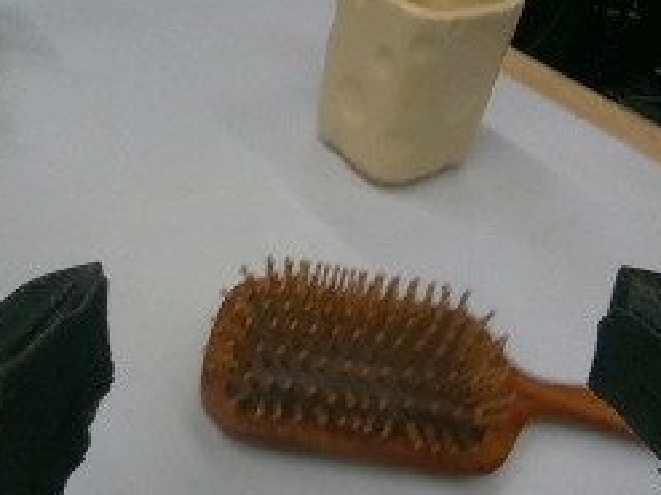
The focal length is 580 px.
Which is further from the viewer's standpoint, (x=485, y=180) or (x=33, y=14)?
(x=33, y=14)

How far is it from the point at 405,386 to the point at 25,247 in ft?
0.655

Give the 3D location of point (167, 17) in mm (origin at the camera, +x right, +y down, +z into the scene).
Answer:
(-142, -200, 502)

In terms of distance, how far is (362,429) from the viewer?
0.217 metres

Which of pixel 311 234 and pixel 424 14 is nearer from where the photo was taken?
pixel 424 14

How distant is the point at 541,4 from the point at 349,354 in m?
1.577

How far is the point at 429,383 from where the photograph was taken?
225mm

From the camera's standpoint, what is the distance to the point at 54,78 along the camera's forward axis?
1.327ft

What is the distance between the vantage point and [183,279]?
0.938 ft

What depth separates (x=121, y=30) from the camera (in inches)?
18.53

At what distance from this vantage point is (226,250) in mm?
305

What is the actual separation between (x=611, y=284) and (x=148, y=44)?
377mm

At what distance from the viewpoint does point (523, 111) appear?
1.542 feet

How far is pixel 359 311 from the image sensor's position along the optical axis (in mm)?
247

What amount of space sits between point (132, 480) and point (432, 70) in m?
0.242

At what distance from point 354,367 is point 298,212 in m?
0.133

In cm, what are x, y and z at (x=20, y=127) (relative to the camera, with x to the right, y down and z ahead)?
(-19.7, -7.6, 35.7)

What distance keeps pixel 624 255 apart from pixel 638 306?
0.296 metres

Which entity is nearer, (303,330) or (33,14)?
(303,330)

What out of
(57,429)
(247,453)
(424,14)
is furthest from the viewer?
(424,14)

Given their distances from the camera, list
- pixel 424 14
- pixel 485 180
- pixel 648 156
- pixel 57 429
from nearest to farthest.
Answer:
pixel 57 429, pixel 424 14, pixel 485 180, pixel 648 156

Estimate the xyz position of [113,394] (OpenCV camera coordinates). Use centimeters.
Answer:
(-9.0, 6.1, 23.3)

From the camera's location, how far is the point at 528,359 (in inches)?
11.12
